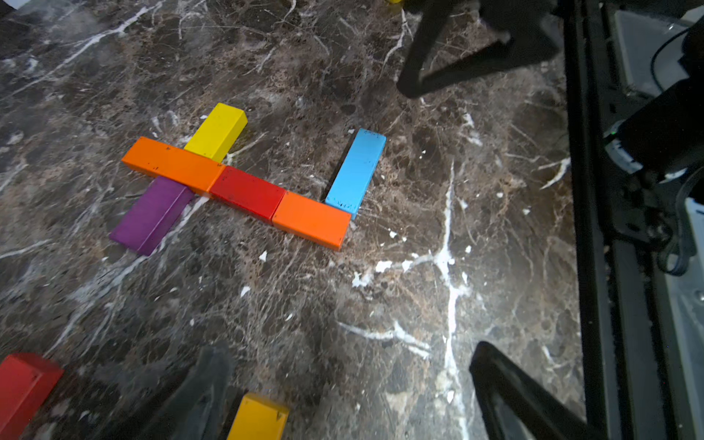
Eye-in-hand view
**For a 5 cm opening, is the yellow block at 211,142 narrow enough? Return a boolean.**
True

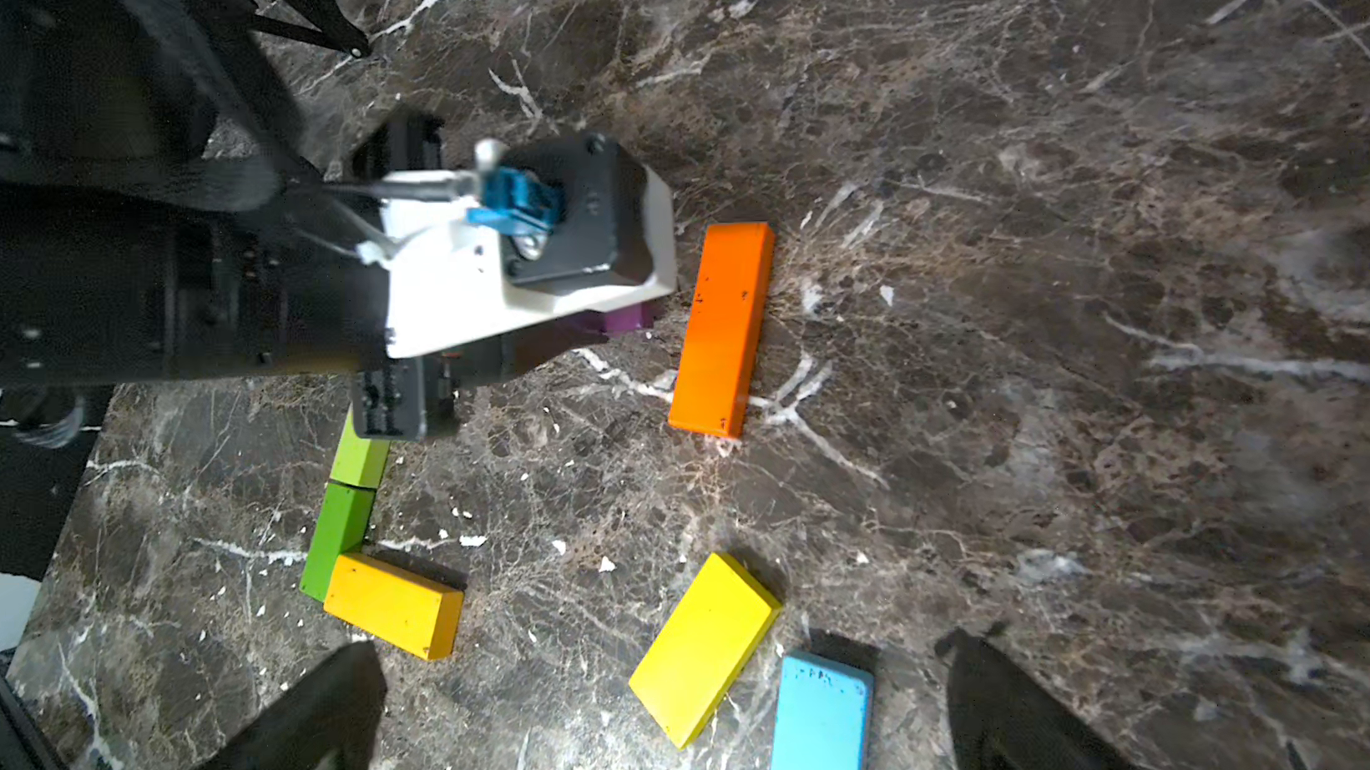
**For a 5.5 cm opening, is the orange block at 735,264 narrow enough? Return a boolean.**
True

